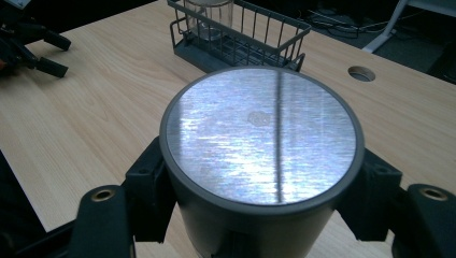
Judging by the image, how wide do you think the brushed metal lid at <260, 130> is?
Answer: 6.0 cm
